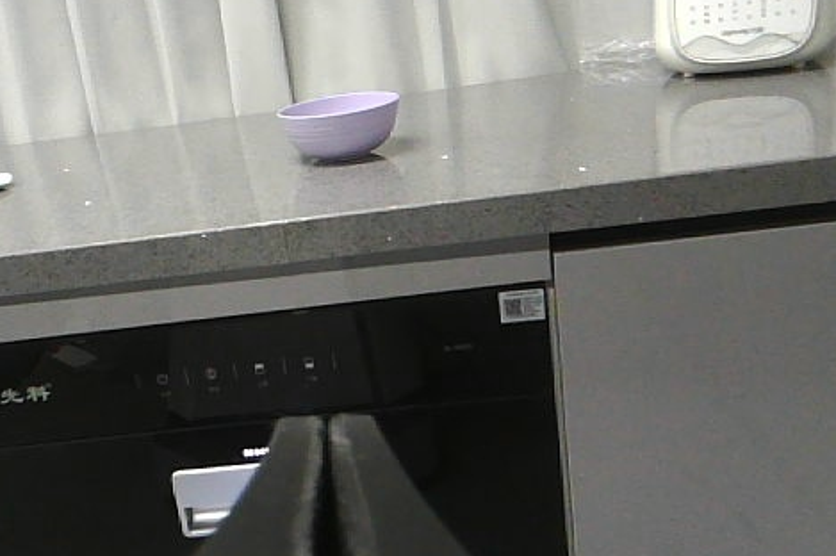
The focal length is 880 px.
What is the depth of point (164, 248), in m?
0.781
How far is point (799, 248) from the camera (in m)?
0.748
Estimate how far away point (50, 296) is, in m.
0.813
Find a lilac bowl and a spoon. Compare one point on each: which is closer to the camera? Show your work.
Lilac bowl: pixel (346, 127), depth ≈ 90.9 cm
Spoon: pixel (0, 180), depth ≈ 108.1 cm
Comparison: 90.9 < 108.1
Closer: lilac bowl
